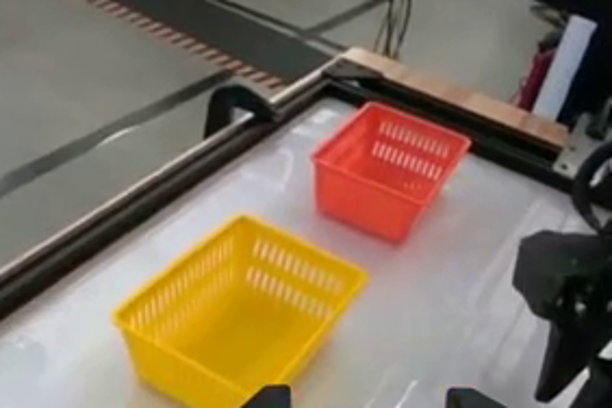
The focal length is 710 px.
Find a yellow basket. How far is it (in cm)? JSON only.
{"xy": [226, 322], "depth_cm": 51.8}
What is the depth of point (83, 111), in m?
2.338
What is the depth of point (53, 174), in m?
2.048
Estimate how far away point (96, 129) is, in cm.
228.4
